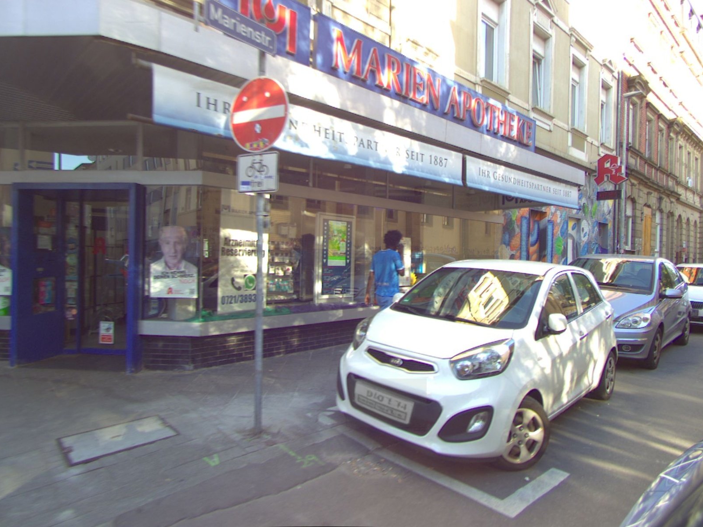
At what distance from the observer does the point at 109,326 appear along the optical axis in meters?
5.99

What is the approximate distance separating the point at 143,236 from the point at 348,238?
3.40 meters

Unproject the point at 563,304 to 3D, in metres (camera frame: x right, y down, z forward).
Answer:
(2.08, 0.38, 4.44)

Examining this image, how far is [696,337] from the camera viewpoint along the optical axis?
9.07m

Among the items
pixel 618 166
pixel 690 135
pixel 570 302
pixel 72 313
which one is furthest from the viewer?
pixel 690 135

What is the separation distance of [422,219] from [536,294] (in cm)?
609

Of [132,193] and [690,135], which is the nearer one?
[132,193]

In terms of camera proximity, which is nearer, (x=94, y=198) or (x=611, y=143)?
(x=94, y=198)

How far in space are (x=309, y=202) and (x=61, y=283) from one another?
12.7ft

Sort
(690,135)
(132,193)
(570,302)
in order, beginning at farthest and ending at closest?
(690,135) → (132,193) → (570,302)

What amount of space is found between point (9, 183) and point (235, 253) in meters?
2.92

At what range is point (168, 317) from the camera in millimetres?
5480

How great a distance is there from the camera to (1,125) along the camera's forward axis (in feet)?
17.7

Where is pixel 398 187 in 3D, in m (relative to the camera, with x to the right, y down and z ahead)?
(1.06, -1.66, 9.97)

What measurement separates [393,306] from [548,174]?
6130 mm

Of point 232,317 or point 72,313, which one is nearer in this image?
point 232,317

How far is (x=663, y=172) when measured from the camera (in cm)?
2093

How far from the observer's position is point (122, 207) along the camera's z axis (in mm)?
9687

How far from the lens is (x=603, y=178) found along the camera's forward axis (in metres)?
14.5

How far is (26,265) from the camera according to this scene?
525 cm

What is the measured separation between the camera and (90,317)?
7861 mm

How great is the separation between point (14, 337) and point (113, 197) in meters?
2.08

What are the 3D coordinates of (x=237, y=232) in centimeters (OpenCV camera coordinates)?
(-157, -42, 591)
